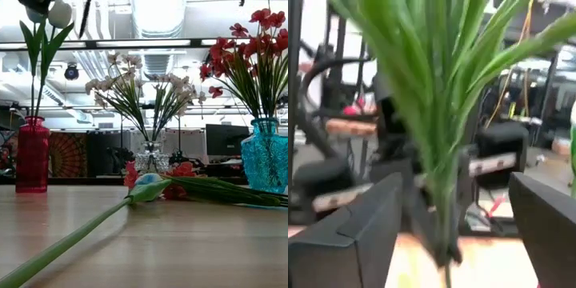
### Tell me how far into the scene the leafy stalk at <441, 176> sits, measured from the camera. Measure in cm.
~12.9 cm

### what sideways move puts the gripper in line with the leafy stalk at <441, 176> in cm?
0.9 cm to the left

